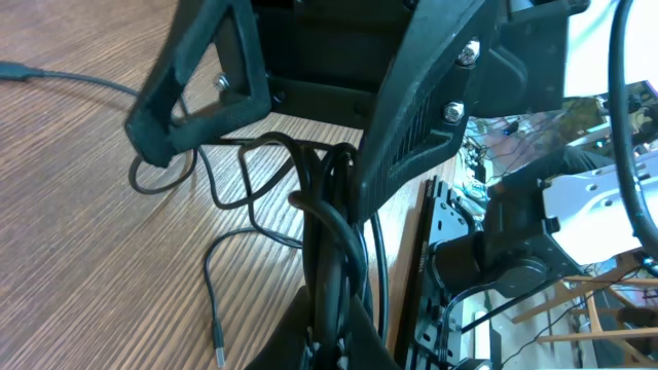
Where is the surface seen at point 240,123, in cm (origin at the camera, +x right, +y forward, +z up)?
(-3.7, 13.7, 2.6)

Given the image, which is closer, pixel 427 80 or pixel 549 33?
pixel 427 80

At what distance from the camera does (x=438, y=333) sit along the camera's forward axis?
34.9 cm

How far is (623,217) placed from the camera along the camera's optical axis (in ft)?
0.787

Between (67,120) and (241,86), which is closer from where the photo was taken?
(241,86)

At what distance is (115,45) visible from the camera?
0.985ft

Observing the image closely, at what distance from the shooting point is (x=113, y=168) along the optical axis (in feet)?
0.843

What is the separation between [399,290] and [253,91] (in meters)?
0.304

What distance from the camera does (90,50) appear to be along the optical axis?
0.933ft

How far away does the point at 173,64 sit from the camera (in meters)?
0.099

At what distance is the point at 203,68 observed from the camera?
0.345 metres

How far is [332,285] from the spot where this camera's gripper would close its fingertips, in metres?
0.030

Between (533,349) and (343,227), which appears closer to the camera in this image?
(343,227)

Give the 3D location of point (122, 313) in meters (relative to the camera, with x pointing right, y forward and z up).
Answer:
(-0.140, 0.223, -0.086)

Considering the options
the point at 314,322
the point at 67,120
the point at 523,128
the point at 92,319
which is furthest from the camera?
the point at 523,128

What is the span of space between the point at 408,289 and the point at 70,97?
0.372 meters

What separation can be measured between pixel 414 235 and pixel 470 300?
9.8cm

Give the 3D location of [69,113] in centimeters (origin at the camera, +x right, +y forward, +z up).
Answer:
(-20.1, 25.5, 5.6)

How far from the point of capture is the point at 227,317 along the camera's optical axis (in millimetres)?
260

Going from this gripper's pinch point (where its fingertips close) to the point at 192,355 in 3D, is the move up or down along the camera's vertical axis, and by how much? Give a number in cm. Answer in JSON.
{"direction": "down", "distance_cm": 8.7}

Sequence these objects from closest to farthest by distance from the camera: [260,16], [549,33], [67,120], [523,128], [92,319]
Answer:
[260,16]
[549,33]
[92,319]
[67,120]
[523,128]

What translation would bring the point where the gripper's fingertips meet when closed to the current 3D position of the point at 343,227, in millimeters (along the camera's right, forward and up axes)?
(4, -24, 25)

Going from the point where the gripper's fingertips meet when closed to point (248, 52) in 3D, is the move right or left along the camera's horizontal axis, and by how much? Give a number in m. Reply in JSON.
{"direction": "left", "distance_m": 0.031}

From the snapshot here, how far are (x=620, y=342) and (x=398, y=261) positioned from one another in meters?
2.310

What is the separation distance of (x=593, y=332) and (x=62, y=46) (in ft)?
8.430

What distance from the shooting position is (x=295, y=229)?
0.330 metres

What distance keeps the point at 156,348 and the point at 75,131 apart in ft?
0.568
